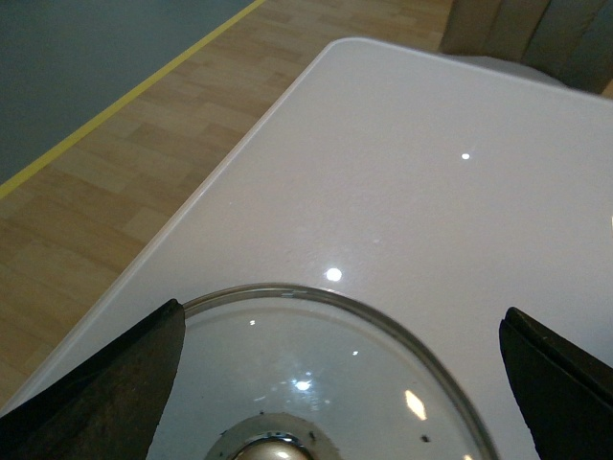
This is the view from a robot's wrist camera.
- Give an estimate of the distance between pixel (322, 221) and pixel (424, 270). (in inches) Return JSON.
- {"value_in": 3.5}
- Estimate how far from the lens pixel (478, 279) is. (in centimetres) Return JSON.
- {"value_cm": 28.7}
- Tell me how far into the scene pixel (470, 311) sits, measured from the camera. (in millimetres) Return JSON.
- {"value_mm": 267}
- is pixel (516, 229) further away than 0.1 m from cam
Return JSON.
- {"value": true}
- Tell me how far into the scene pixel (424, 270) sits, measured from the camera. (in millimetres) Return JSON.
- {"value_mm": 288}
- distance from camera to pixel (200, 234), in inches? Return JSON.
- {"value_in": 11.7}
